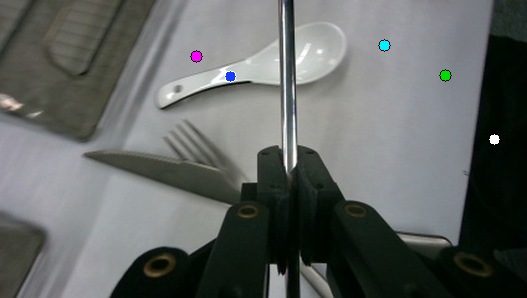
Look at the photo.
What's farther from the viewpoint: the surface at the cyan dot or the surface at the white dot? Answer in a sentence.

That's the surface at the white dot.

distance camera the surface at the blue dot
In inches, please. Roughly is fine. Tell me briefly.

Depth: 7 in.

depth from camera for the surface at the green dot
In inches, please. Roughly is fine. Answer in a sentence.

Its depth is about 7 in.

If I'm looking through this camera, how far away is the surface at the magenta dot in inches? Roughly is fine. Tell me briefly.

Roughly 8 in.

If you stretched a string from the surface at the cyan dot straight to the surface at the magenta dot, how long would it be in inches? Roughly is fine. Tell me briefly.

About 5 in.

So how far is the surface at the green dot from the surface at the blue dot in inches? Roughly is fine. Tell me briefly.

Straight line: 6 in.

